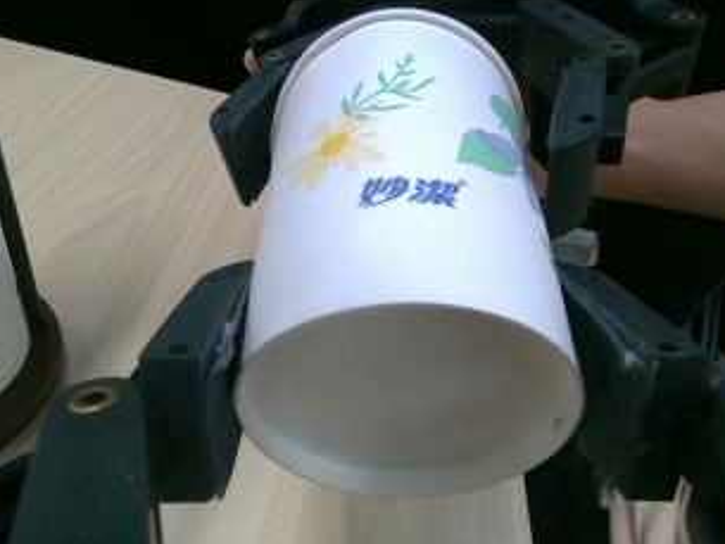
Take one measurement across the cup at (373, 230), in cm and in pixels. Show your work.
Real size ≈ 9.1 cm
Edges: (330, 30), (430, 494)
Size in pixels = sqrt((430 - 330)^2 + (494 - 30)^2) = 475 px
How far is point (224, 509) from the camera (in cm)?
19.5
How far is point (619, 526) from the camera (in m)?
0.276
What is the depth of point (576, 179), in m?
0.095
